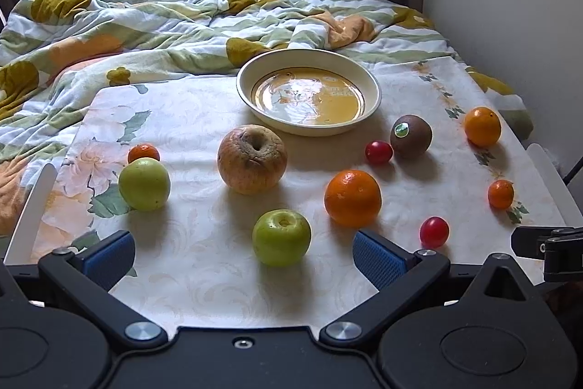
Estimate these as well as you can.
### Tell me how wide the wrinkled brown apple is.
6.8 centimetres

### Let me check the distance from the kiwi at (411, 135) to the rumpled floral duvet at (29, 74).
100.8 centimetres

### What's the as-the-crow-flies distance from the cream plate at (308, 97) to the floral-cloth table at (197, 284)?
29.5 centimetres

